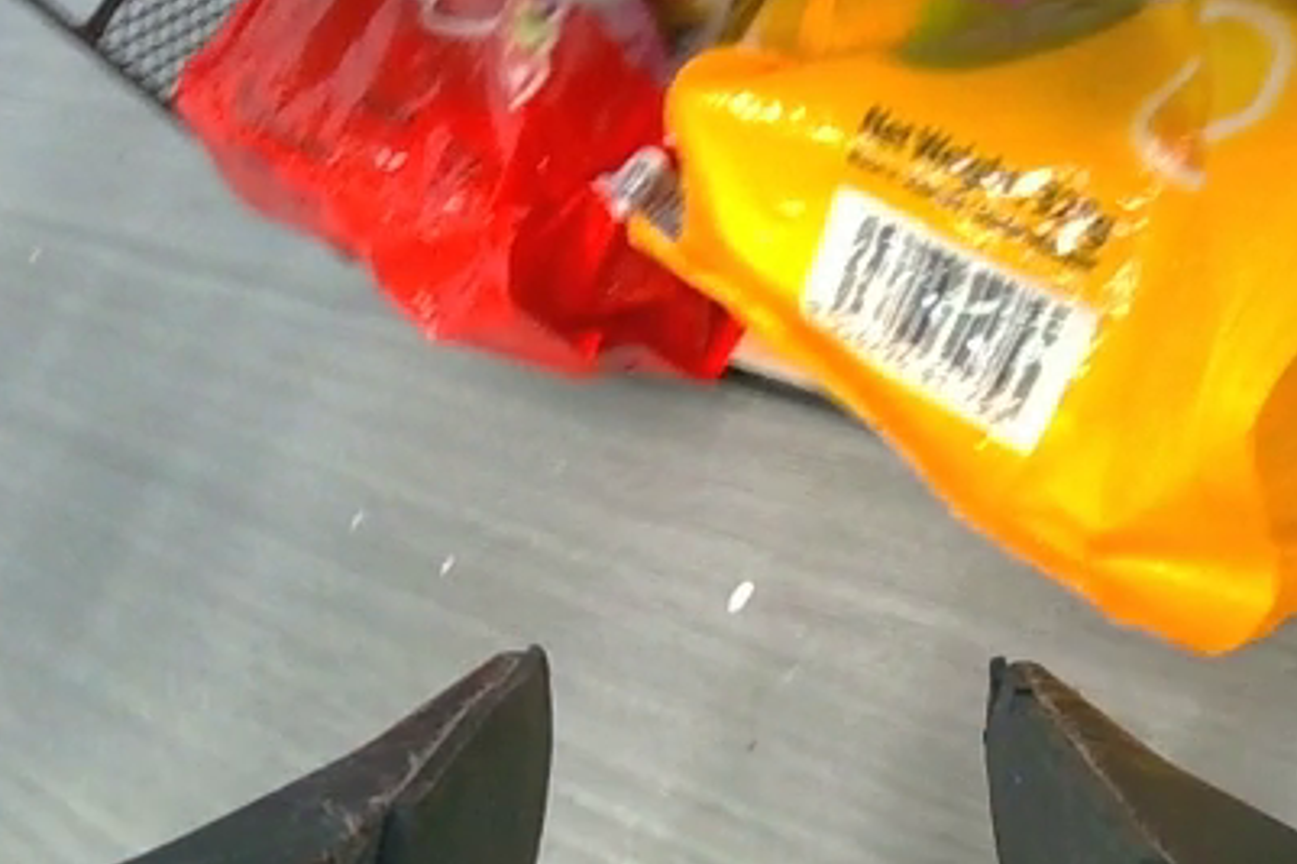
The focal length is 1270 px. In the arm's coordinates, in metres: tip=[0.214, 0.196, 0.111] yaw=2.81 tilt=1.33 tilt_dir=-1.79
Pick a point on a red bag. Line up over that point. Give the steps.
Red bag: pixel (431, 88)
Spot straight below the gripper: (996, 833)
Gap right in the image ≈ -0.089 m
Gap up in the image ≈ 0.148 m
Image right, in the arm's axes = (cos(yaw), sin(yaw)) = (cos(2.81), sin(2.81)) = (-0.946, 0.326)
Image up, in the arm's axes = (-sin(yaw), cos(yaw)) = (-0.326, -0.946)
Move = gap right × image right + gap up × image up = -0.089 × (-0.946, 0.326) + 0.148 × (-0.326, -0.946) = (0.036, -0.169) m
New position = tip + move = (0.214, 0.196) + (0.036, -0.169) = (0.250, 0.027) m
Distance to move = √(0.036² + (-0.169)²) = 0.173 m
Already lined up (within 0.02 m)? 0.173 ≥ 0.02, so no
